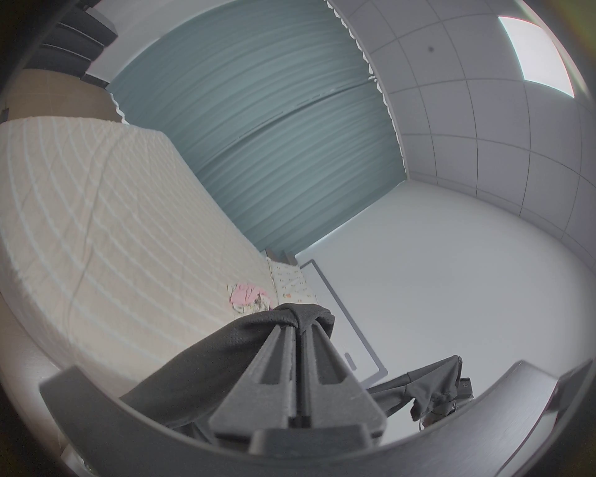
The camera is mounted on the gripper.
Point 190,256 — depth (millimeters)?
The camera is 651 millimeters from point 190,256.
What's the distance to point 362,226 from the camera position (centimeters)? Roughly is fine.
About 208 centimeters from the camera.
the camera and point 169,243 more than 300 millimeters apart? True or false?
true
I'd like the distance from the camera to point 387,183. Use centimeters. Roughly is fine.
226 centimeters or so.
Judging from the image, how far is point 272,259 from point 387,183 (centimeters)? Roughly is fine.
208 centimeters
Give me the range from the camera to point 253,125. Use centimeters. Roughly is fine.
I'd say 146 centimeters.
